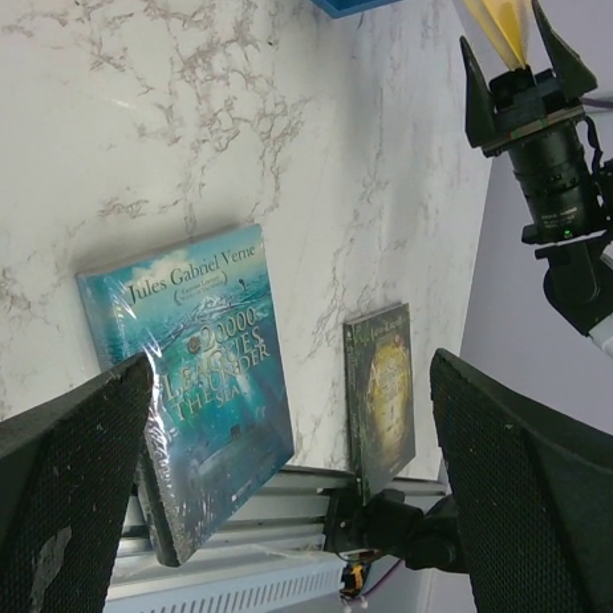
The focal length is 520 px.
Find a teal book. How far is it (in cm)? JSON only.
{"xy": [190, 307], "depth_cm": 36.3}
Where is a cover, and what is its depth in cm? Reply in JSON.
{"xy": [380, 377], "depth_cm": 62.7}
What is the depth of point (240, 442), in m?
0.41
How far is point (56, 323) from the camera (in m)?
0.31
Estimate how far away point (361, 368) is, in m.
0.59
